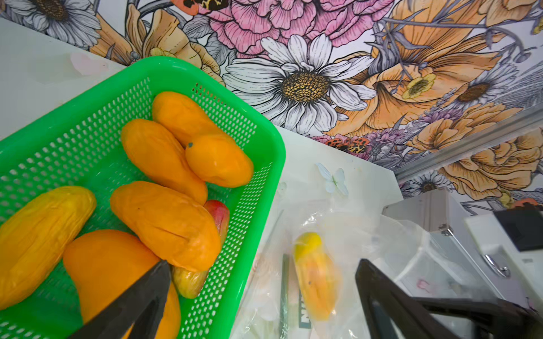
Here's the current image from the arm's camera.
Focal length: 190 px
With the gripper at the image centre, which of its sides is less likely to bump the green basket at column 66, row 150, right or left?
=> right
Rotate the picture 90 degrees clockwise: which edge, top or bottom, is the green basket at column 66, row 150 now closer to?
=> top
